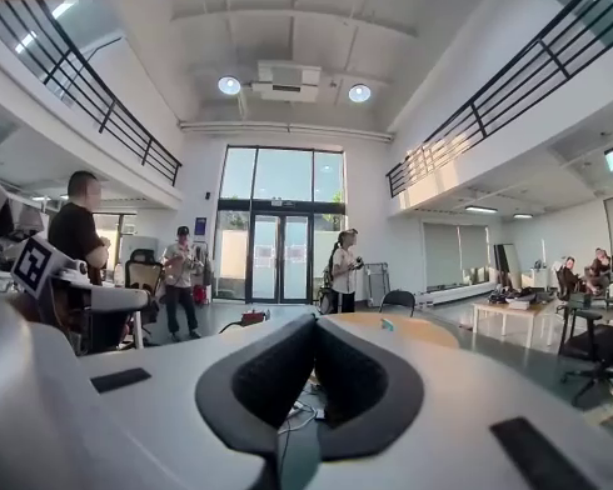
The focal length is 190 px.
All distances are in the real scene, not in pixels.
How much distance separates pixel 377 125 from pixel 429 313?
537.3 cm

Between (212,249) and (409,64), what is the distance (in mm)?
6421

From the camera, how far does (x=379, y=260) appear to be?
4.628m

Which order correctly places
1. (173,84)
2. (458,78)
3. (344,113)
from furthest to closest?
(344,113), (173,84), (458,78)

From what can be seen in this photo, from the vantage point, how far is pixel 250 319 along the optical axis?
2.384 metres

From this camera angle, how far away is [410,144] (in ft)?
12.219

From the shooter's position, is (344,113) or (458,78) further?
(344,113)

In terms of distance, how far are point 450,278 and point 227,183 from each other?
708.9 centimetres

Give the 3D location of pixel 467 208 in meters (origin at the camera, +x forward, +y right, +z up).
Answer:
(3.386, 3.635, 0.764)

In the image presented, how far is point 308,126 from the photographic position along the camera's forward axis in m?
4.298

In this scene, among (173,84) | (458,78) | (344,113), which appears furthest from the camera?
(344,113)

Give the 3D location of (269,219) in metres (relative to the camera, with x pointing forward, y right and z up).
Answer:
(4.743, -0.945, 0.644)

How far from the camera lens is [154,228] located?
4170mm

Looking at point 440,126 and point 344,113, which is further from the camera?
point 344,113

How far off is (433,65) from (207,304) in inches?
276.44

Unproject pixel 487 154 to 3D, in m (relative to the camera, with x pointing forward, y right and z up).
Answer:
(1.714, 2.414, 1.162)

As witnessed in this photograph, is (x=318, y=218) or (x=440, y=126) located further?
(x=318, y=218)

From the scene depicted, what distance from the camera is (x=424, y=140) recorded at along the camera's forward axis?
3.116 meters

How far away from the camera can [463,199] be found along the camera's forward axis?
3.405 meters

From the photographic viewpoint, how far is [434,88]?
2533 mm

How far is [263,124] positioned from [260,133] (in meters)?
0.393

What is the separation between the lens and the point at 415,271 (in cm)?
468.5

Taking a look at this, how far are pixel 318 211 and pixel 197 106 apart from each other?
477.7 centimetres
